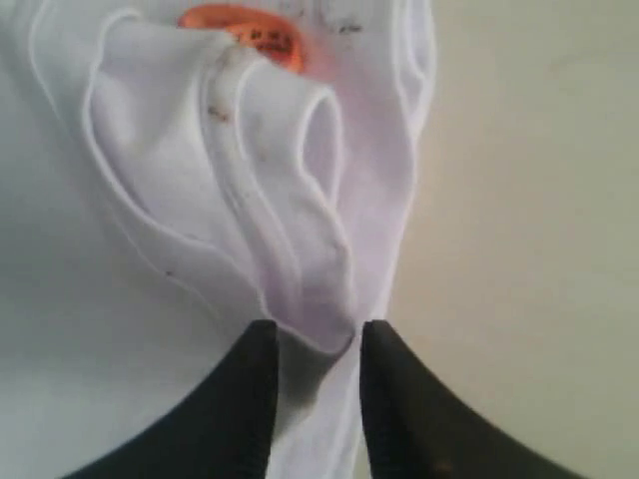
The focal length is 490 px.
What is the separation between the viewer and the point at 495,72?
12.7cm

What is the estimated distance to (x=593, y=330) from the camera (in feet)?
0.436

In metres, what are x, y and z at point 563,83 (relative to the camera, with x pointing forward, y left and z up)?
(0.124, -0.061, 0.034)

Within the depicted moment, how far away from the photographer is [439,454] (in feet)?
0.217

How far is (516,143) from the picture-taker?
129 mm

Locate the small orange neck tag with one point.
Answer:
(245, 30)

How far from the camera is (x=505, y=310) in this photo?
0.453 feet

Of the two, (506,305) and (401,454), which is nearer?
(401,454)

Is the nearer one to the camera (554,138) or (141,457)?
(141,457)

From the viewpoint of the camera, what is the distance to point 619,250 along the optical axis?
0.127 m

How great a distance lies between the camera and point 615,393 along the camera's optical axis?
0.134 meters

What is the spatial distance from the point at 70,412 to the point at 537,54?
0.185 meters

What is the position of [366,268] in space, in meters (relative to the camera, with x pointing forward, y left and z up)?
(0.145, -0.014, -0.014)

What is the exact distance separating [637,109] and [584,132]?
0.012m

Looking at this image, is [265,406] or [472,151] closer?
[265,406]

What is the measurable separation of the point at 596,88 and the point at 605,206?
2.9 centimetres

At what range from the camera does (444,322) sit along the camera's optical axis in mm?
144
